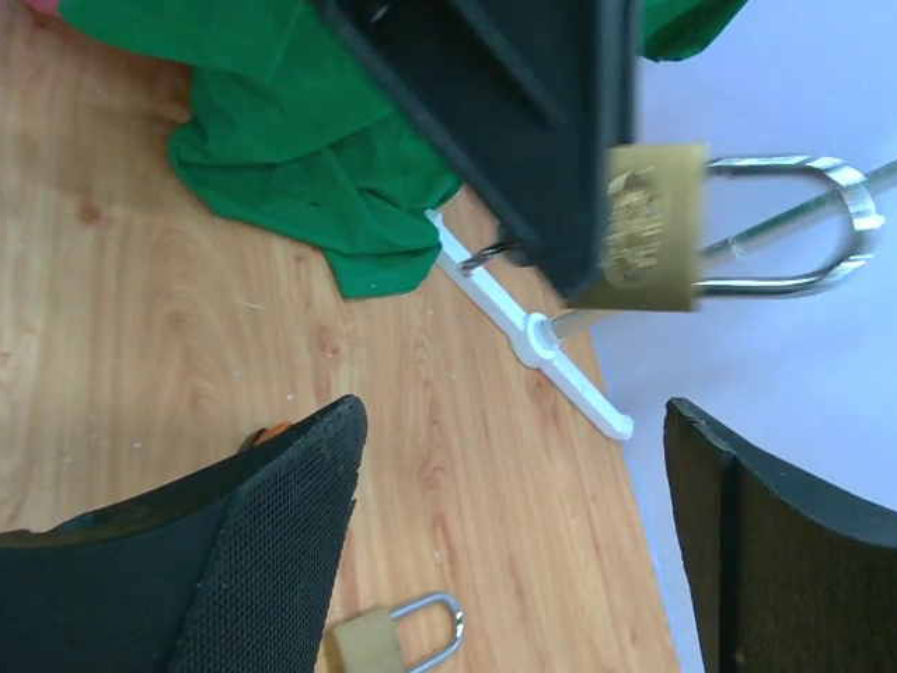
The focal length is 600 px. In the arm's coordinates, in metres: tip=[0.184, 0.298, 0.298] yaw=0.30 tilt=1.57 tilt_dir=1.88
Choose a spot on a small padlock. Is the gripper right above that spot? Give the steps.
Small padlock: pixel (651, 272)
Spot straight below the gripper: (62, 610)
Gap right in the picture ≈ -0.010 m (measured in the arm's xy plane; from this camera angle, the point appears right of the landing spot)
Gap up in the picture ≈ 0.011 m
Picture right, in the arm's axes = (cos(yaw), sin(yaw)) = (cos(0.30), sin(0.30)) = (0.955, 0.296)
Picture up, in the arm's axes = (-sin(yaw), cos(yaw)) = (-0.296, 0.955)
Move = gap right × picture right + gap up × picture up = -0.010 × (0.955, 0.296) + 0.011 × (-0.296, 0.955) = (-0.013, 0.008) m
Target = tip + move = (0.184, 0.298) + (-0.013, 0.008) = (0.171, 0.306) m
Length of the move = √((-0.013)² + 0.008²) = 0.015 m
Lined up (within 0.02 m)? 0.015 < 0.02, so yes
